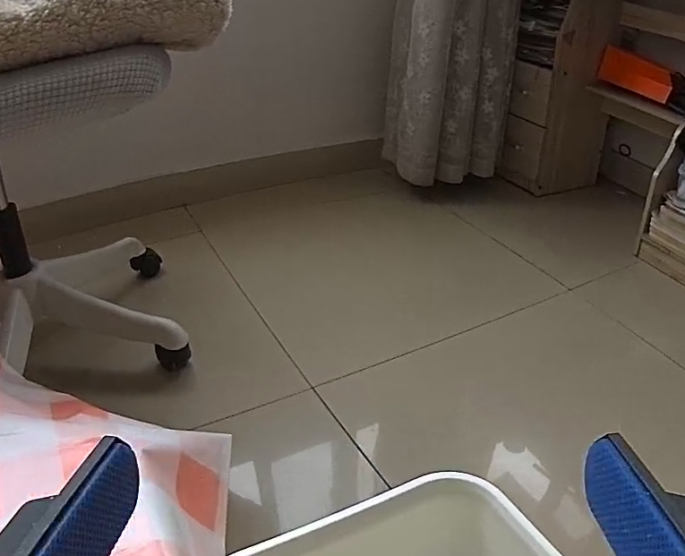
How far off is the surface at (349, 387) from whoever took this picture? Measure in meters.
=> ~0.837 m
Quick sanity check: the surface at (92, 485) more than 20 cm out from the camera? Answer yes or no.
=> no
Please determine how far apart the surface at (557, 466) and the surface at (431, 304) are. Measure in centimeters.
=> ~41.5 cm
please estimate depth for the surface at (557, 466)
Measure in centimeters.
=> ~69.4 cm
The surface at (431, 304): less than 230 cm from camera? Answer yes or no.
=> yes
